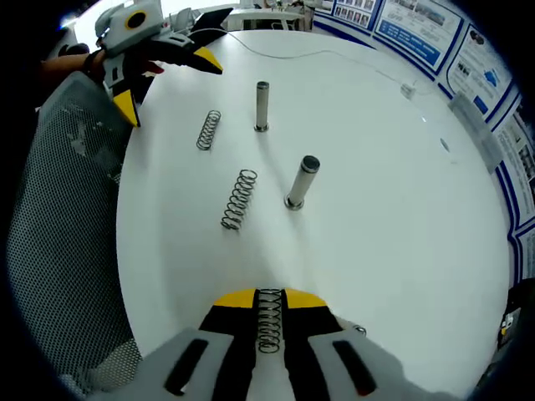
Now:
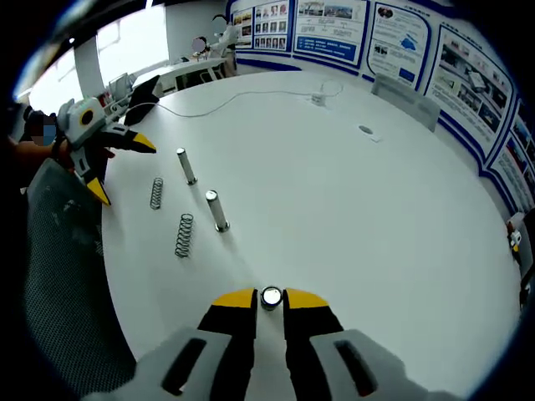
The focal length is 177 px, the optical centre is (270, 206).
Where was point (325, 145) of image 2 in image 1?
[412, 144]
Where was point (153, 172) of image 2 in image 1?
[209, 103]
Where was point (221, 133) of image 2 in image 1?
[304, 83]
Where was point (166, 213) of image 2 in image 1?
[217, 159]
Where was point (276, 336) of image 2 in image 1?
hidden
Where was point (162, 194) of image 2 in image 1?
[216, 132]
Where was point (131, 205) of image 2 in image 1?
[170, 136]
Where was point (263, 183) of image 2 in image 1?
[350, 162]
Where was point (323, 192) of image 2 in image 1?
[405, 199]
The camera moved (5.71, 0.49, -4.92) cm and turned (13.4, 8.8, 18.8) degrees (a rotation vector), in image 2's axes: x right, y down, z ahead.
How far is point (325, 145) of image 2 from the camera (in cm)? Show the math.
Match in image 1: (412, 144)
Lens distortion: too large to triangulate
Depth ≈ 31.8 cm
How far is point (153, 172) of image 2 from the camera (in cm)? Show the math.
Match in image 1: (209, 103)
Lens distortion: too large to triangulate
Depth ≈ 25.9 cm
